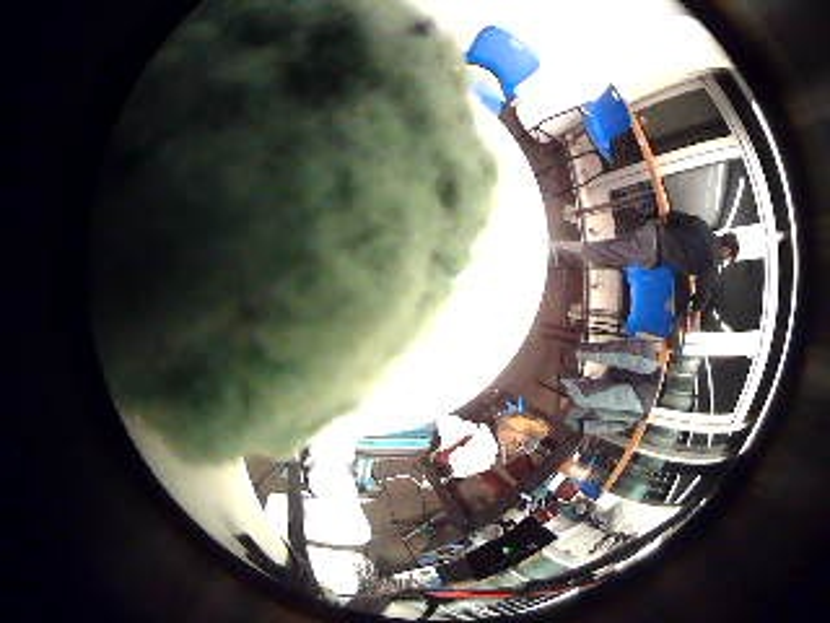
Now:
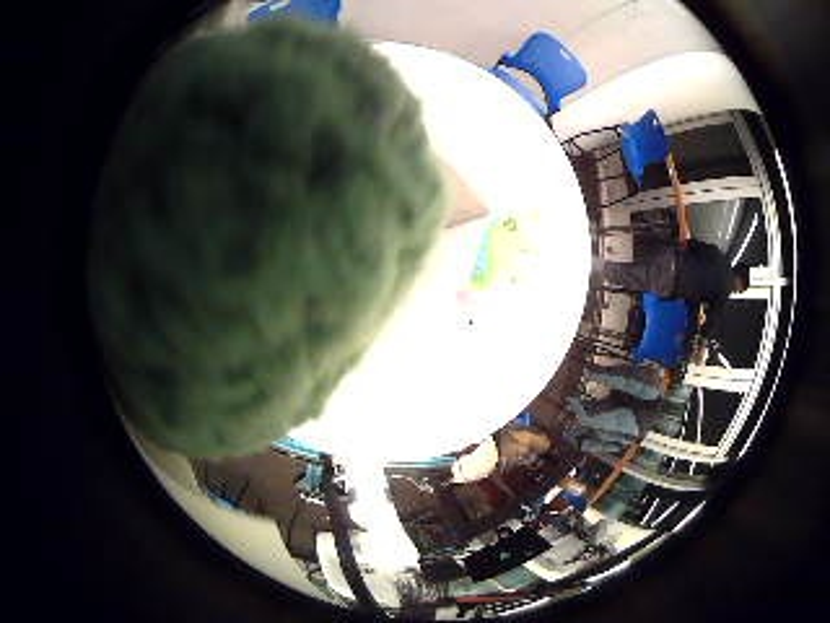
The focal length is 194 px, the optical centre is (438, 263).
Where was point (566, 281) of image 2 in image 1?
[518, 248]
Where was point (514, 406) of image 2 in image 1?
[480, 377]
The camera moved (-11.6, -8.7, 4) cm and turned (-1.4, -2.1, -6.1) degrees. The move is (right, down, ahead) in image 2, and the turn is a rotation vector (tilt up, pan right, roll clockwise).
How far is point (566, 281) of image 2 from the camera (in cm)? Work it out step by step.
Match in image 1: (518, 248)
Lens distortion: too large to triangulate
Depth by eye ≈ 51.5 cm
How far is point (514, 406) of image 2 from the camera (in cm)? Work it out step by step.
Match in image 1: (480, 377)
Lens distortion: too large to triangulate
Depth by eye ≈ 44.2 cm
